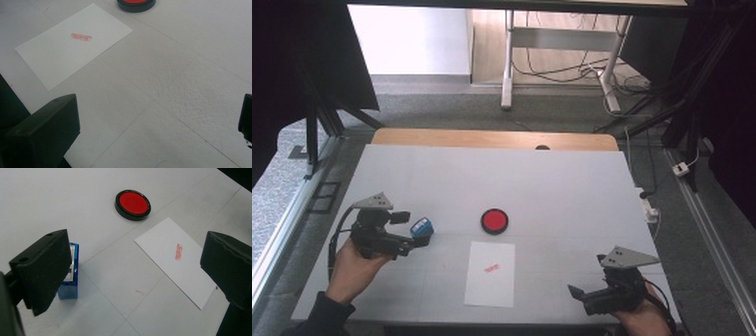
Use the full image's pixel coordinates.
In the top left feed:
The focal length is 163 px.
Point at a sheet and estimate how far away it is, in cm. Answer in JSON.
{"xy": [73, 45], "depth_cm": 23.9}
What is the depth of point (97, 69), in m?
0.215
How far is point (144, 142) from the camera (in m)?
0.166
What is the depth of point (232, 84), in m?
0.194
